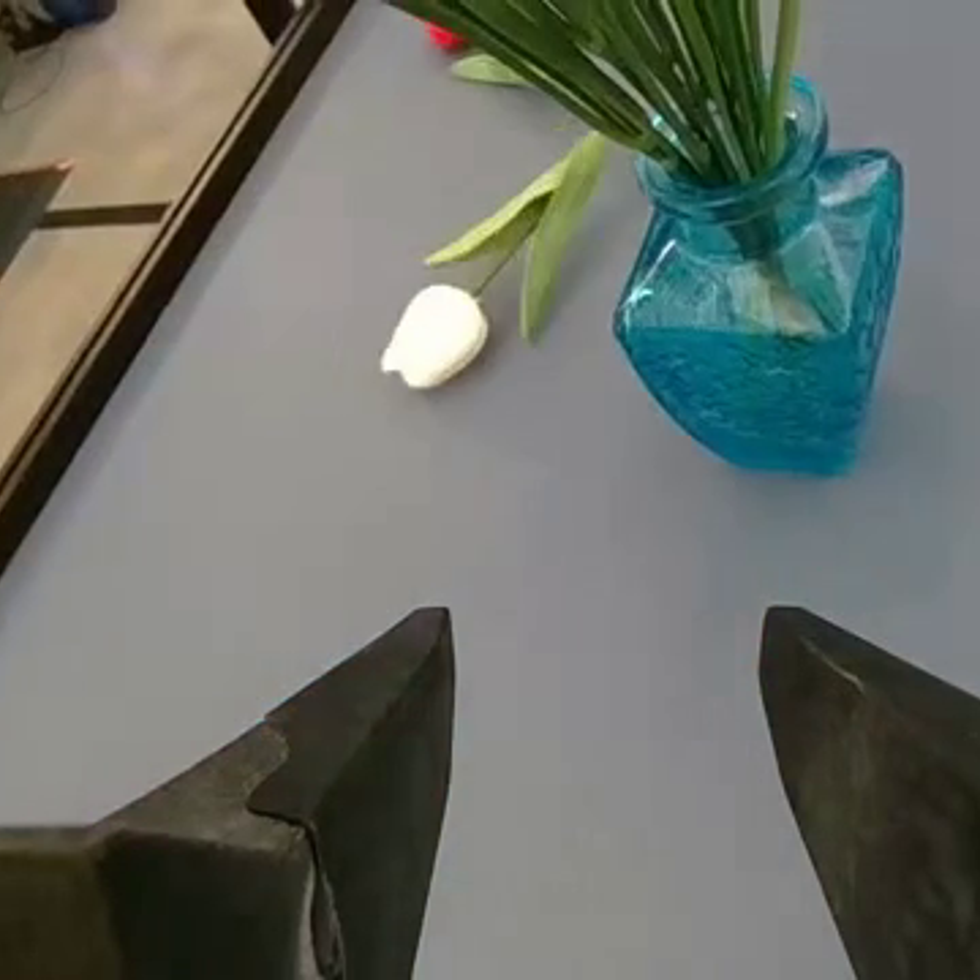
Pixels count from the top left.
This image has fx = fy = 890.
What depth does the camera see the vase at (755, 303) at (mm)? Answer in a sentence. The camera is 222 mm from the vase at (755, 303).
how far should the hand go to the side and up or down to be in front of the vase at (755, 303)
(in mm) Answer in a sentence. Adjust 47 mm right and 26 mm up.
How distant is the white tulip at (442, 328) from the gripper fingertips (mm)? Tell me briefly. 297 mm.
